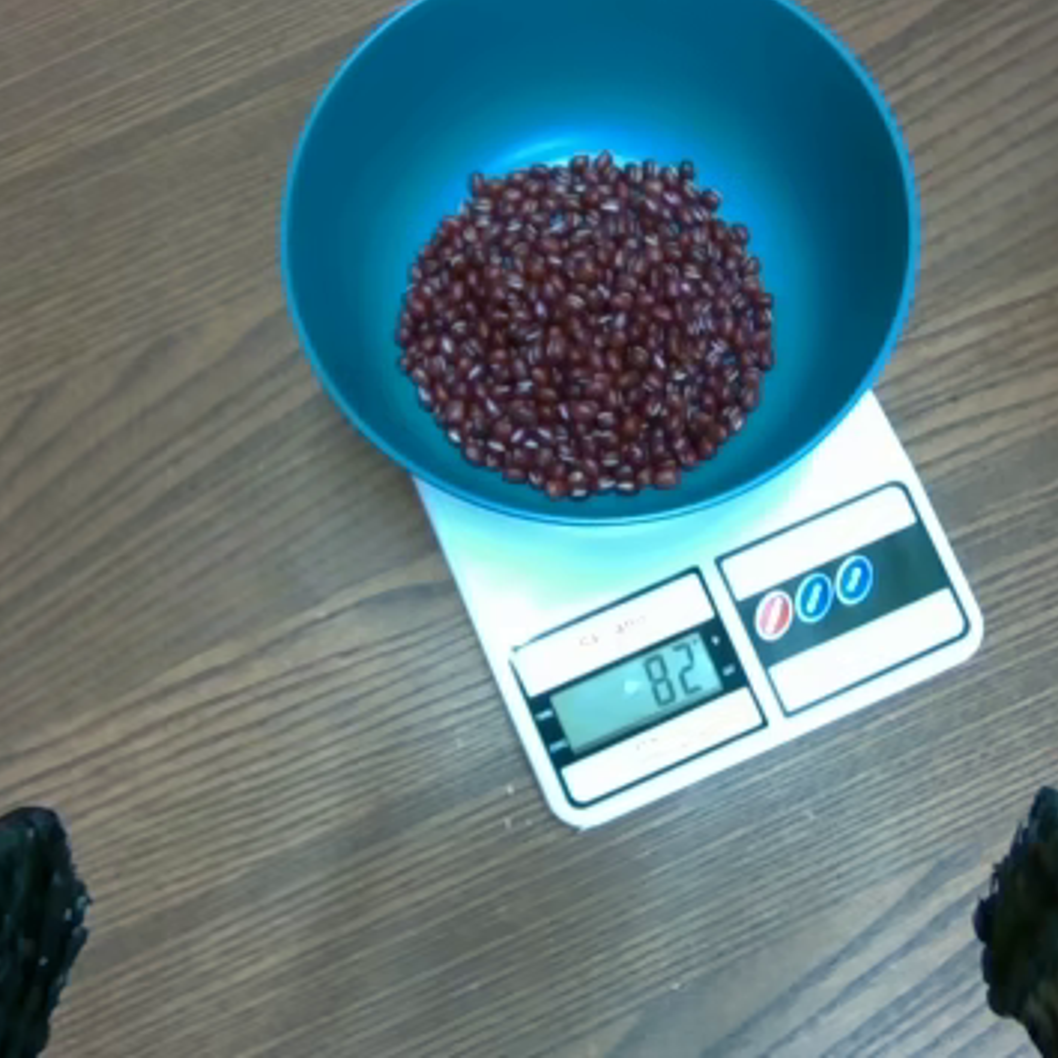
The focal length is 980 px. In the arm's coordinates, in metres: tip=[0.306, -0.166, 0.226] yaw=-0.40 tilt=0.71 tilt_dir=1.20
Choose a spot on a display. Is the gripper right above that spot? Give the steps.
Display: pixel (659, 682)
Spot straight below the gripper: (567, 804)
Offset right in the picture ≈ 0.029 m
Offset up in the picture ≈ 0.038 m
Picture right, in the arm's axes = (cos(yaw), sin(yaw)) = (cos(-0.40), sin(-0.40)) = (0.921, -0.389)
Picture up, in the arm's axes = (-sin(yaw), cos(yaw)) = (0.389, 0.921)
Move = offset right * picture right + offset up * picture up = 0.029 * (0.921, -0.389) + 0.038 * (0.389, 0.921) = (0.041, 0.024) m
New position = tip + move = (0.306, -0.166) + (0.041, 0.024) = (0.347, -0.142) m
Distance to move = sqrt(0.041^2 + 0.024^2) = 0.048 m
Lined up (within 0.02 m)? 0.048 >= 0.02, so no
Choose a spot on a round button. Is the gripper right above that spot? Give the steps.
Round button: pixel (853, 575)
Spot straight below the gripper: (567, 804)
Offset right in the picture ≈ 0.093 m
Offset up in the picture ≈ 0.073 m
Picture right, in the arm's axes = (cos(yaw), sin(yaw)) = (cos(-0.40), sin(-0.40)) = (0.921, -0.389)
Picture up, in the arm's axes = (-sin(yaw), cos(yaw)) = (0.389, 0.921)
Move = offset right * picture right + offset up * picture up = 0.093 * (0.921, -0.389) + 0.073 * (0.389, 0.921) = (0.114, 0.031) m
New position = tip + move = (0.306, -0.166) + (0.114, 0.031) = (0.420, -0.135) m
Distance to move = sqrt(0.114^2 + 0.031^2) = 0.118 m
Lined up (within 0.02 m)? 0.118 >= 0.02, so no
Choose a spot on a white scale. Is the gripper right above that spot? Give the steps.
White scale: pixel (691, 635)
Spot straight below the gripper: (567, 804)
Offset right in the picture ≈ 0.040 m
Offset up in the picture ≈ 0.053 m
Picture right, in the arm's axes = (cos(yaw), sin(yaw)) = (cos(-0.40), sin(-0.40)) = (0.921, -0.389)
Picture up, in the arm's axes = (-sin(yaw), cos(yaw)) = (0.389, 0.921)
Move = offset right * picture right + offset up * picture up = 0.040 * (0.921, -0.389) + 0.053 * (0.389, 0.921) = (0.057, 0.033) m
New position = tip + move = (0.306, -0.166) + (0.057, 0.033) = (0.363, -0.133) m
Distance to move = sqrt(0.057^2 + 0.033^2) = 0.066 m
Lined up (within 0.02 m)? 0.066 >= 0.02, so no
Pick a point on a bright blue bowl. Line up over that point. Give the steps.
Bright blue bowl: pixel (521, 73)
Spot straight below the gripper: (567, 804)
Offset right in the picture ≈ -0.014 m
Offset up in the picture ≈ 0.221 m
Picture right, in the arm's axes = (cos(yaw), sin(yaw)) = (cos(-0.40), sin(-0.40)) = (0.921, -0.389)
Picture up, in the arm's axes = (-sin(yaw), cos(yaw)) = (0.389, 0.921)
Move = offset right * picture right + offset up * picture up = -0.014 * (0.921, -0.389) + 0.221 * (0.389, 0.921) = (0.073, 0.209) m
New position = tip + move = (0.306, -0.166) + (0.073, 0.209) = (0.379, 0.043) m
Distance to move = sqrt(0.073^2 + 0.209^2) = 0.221 m
Lined up already (within 0.02 m)? 0.221 >= 0.02, so no
